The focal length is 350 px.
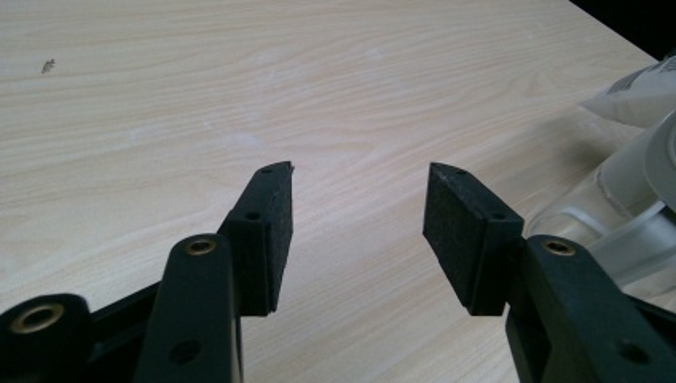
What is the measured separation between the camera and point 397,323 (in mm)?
191

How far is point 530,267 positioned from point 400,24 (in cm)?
37.3

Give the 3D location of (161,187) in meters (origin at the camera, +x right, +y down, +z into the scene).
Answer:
(-0.106, -0.003, 0.207)

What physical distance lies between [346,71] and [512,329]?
0.275 metres

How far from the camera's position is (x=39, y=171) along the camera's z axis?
0.195 metres

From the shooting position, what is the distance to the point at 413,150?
0.891 feet

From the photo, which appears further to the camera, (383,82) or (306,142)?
(383,82)

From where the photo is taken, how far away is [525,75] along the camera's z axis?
38.0cm

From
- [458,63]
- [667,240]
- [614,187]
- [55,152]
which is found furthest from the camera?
[458,63]

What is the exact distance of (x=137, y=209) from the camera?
0.196 meters

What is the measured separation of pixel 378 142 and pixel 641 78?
0.192 m

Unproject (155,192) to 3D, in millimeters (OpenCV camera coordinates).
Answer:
(-108, 0, 204)

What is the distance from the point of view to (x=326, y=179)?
23.7 centimetres

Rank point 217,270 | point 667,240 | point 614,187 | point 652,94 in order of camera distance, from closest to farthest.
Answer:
point 217,270, point 667,240, point 614,187, point 652,94

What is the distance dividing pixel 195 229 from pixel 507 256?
16.7 centimetres

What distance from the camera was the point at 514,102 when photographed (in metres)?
0.342

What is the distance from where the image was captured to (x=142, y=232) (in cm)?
18.9

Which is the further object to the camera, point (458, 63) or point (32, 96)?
point (458, 63)

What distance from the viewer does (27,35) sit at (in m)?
0.252

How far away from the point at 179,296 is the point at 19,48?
11.61 inches

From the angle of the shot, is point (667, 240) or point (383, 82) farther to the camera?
point (383, 82)

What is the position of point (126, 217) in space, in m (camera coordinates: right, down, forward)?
(-0.118, 0.014, 0.191)

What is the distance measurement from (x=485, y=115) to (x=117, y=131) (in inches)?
11.69
